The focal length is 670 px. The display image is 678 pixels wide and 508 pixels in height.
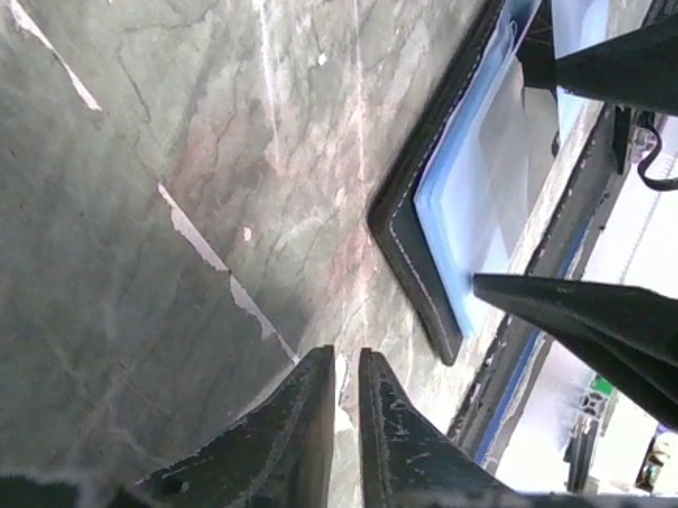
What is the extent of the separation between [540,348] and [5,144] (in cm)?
34.8

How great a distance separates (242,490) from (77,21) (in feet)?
0.196

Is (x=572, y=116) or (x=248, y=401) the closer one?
(x=248, y=401)

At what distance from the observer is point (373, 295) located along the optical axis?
183 mm

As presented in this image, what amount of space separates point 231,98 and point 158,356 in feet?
0.148

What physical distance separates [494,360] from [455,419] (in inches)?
1.55

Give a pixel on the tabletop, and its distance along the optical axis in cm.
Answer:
[27, 189], 8.6 cm

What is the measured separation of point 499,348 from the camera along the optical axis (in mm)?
325

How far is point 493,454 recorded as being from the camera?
0.363 meters

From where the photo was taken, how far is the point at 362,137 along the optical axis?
0.503 feet

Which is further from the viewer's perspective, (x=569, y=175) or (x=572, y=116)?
(x=569, y=175)

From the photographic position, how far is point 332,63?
135mm

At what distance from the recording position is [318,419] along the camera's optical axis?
0.110m

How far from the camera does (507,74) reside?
0.195m

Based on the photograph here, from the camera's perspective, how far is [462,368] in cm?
28.1

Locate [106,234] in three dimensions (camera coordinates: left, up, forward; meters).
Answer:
(0.033, 0.003, 0.099)

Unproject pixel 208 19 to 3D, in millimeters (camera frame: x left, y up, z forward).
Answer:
(19, 35, 104)

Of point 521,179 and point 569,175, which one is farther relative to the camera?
point 569,175
